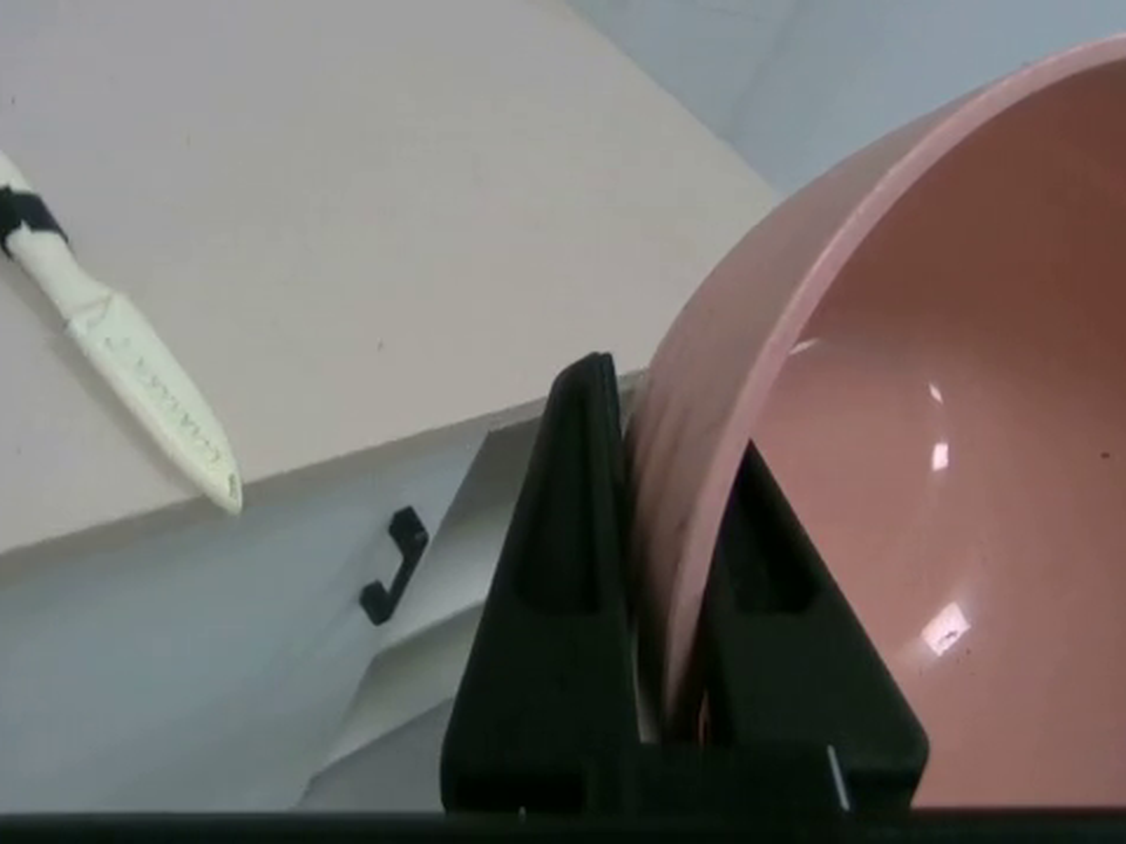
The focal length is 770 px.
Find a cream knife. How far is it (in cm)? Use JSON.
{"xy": [104, 341], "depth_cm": 30.4}
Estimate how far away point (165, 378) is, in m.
0.30
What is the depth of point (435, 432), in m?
0.36
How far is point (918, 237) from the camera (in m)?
0.14
